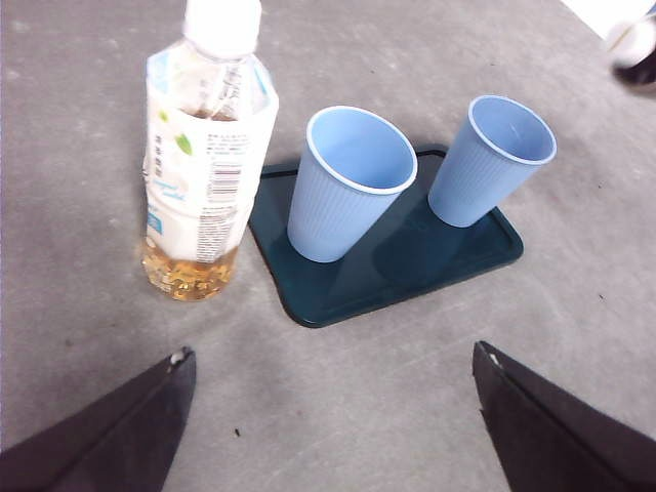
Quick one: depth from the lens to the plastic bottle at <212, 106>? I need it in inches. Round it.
8 inches
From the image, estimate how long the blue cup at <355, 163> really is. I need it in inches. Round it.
5 inches
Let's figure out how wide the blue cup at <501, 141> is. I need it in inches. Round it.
3 inches
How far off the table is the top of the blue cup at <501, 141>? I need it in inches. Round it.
4 inches
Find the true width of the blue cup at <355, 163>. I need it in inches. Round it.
3 inches
